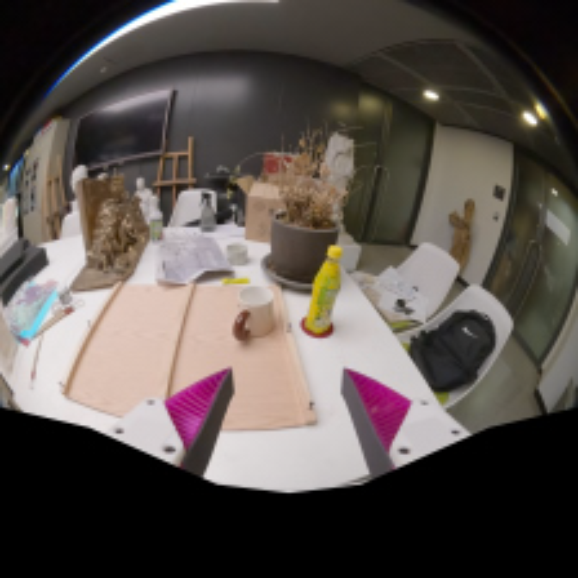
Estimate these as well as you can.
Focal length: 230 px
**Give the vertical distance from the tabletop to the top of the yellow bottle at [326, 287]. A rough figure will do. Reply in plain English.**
Its top is 0.22 meters up.

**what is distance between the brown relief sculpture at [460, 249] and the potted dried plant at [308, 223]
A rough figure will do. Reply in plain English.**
It comes to 3.13 meters.

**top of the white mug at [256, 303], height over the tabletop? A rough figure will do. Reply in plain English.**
It reaches 0.10 meters.

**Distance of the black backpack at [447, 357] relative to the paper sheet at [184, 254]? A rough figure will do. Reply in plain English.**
1.20 meters or so.

